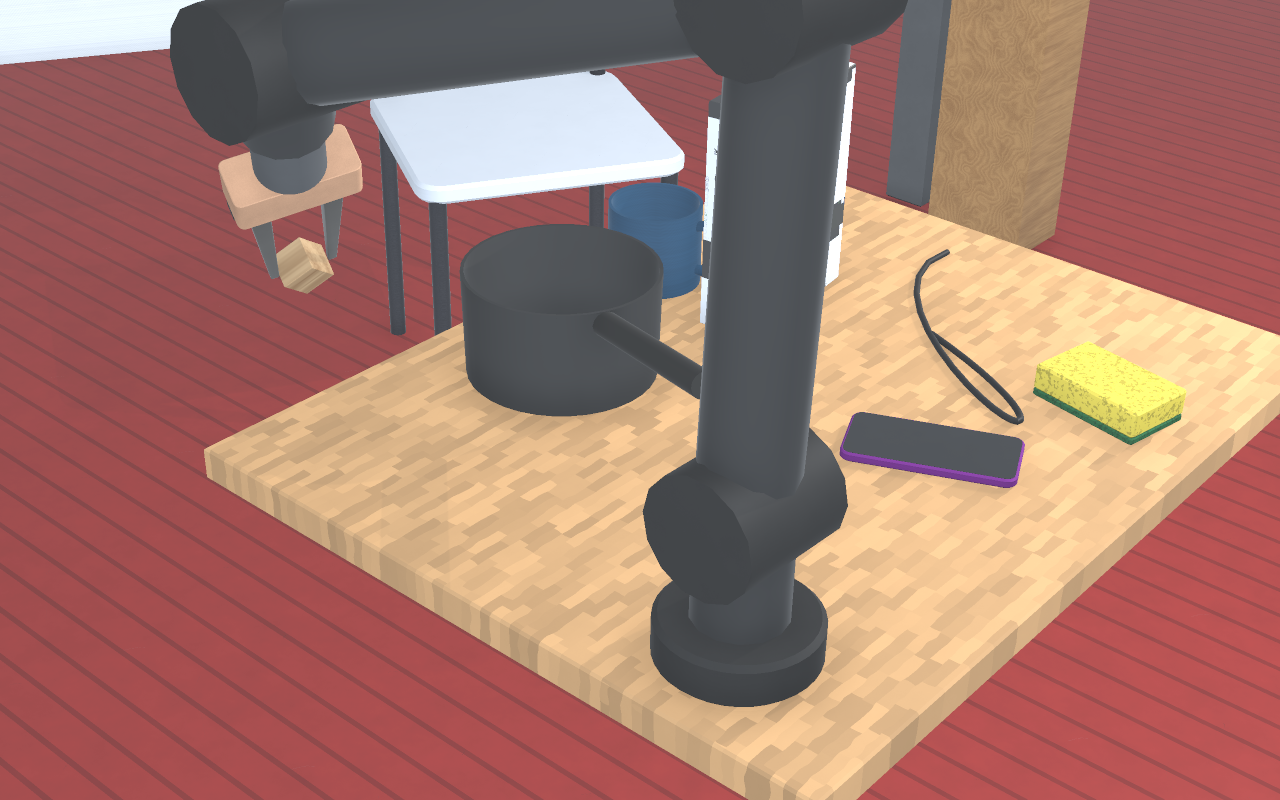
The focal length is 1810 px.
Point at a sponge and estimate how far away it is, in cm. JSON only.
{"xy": [1109, 392], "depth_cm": 147.8}
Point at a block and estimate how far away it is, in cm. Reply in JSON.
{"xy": [303, 265], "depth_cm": 139.8}
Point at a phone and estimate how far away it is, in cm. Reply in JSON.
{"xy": [933, 449], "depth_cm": 143.8}
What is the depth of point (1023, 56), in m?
3.421
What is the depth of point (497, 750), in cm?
235.5
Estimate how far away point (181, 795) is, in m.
2.273
